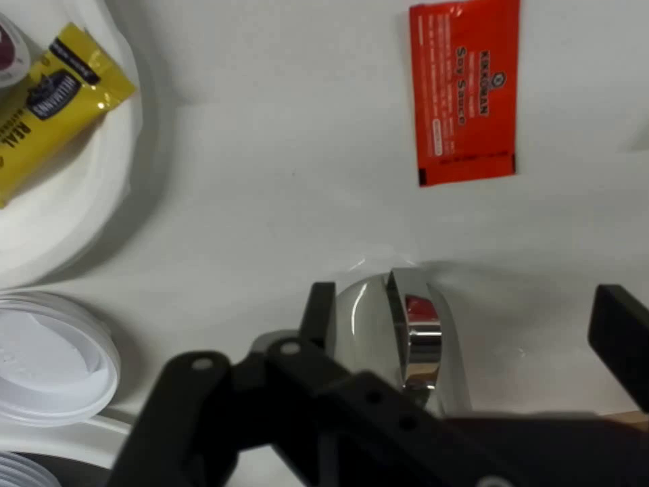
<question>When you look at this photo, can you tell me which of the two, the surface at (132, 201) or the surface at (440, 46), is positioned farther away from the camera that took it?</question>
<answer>the surface at (132, 201)</answer>
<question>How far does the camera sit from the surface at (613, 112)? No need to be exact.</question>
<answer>23 cm</answer>
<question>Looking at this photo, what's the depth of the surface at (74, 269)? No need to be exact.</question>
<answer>28 cm</answer>
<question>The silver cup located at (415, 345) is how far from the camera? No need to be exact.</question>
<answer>23 cm</answer>
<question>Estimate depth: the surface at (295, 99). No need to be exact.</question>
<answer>23 cm</answer>
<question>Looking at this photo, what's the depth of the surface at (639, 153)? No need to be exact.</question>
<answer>24 cm</answer>
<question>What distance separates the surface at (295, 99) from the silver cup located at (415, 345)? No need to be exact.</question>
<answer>13 cm</answer>
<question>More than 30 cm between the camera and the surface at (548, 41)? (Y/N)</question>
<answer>N</answer>
